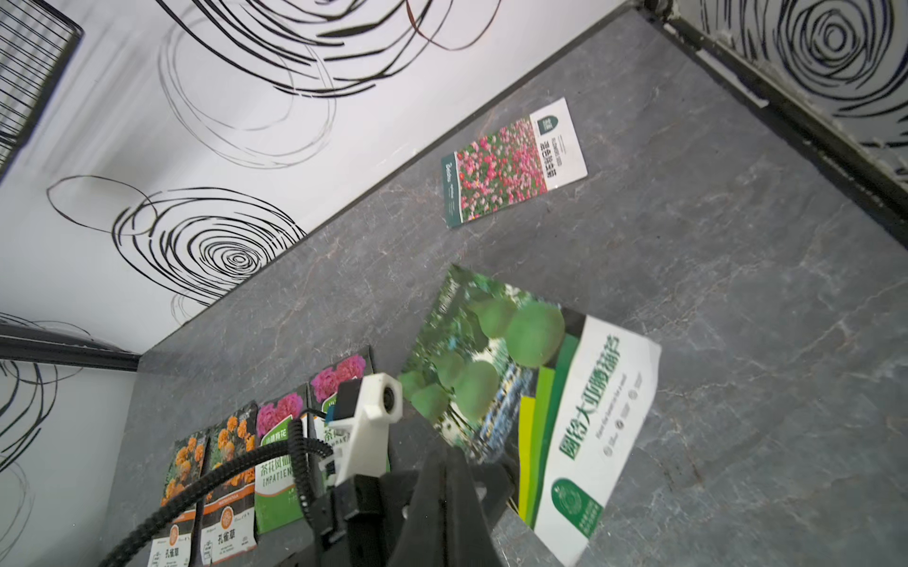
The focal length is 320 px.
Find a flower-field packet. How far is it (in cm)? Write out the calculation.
Location: (525, 160)
Opposite edges: (442, 189), (576, 136)
Size in pixels = sqrt((576 - 442)^2 + (189 - 136)^2) = 144 px
Actual size ≈ 17.5 cm
Distance from the camera = focal length * actual size / size in pixels = 320 * 17.5 / 144 = 38.9 cm
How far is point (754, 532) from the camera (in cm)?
20.8
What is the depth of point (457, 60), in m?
0.43
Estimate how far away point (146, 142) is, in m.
0.42
